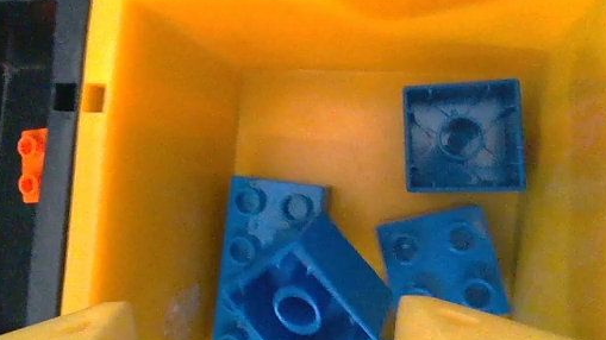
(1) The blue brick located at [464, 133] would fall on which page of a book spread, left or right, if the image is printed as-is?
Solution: right
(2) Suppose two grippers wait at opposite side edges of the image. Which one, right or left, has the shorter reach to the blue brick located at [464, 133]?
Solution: right
